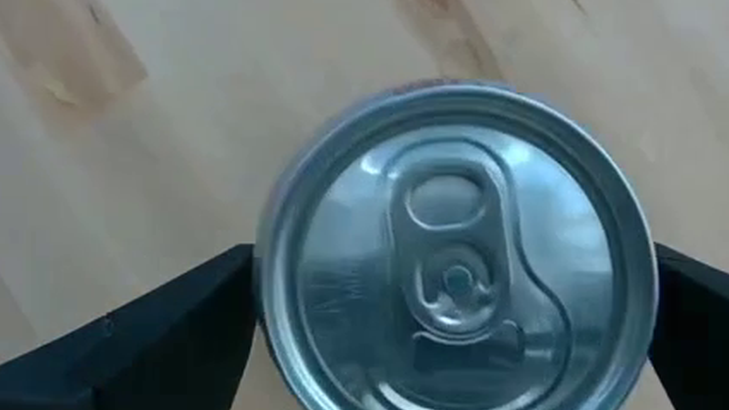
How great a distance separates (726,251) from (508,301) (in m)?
0.14

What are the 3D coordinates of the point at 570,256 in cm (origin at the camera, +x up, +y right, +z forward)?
(-0.8, 3.4, 9.1)

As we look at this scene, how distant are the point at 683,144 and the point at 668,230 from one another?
3.2 cm

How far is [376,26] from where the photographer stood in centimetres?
20.9

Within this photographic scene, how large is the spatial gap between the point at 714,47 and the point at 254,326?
19.2 cm

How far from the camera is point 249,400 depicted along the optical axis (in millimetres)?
206

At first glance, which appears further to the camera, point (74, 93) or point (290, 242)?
point (74, 93)

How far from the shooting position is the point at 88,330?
75 millimetres

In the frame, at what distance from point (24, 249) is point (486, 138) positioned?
196 mm

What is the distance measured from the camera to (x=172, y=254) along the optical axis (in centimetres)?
21.2

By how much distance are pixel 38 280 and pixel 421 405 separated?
0.18 m

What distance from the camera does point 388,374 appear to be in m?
0.09

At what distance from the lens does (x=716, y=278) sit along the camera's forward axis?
8.4 centimetres

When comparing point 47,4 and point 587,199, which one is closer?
point 587,199

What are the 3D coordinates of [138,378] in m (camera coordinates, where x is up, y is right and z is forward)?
(-0.021, -0.027, 0.069)

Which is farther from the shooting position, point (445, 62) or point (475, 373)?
point (445, 62)

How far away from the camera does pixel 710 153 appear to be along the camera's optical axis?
193mm

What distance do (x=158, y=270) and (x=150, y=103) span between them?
0.207ft

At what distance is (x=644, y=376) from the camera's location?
0.625 feet

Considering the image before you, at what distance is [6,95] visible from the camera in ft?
0.73

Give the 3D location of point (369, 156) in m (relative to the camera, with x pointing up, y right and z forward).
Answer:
(0.008, 0.001, 0.093)
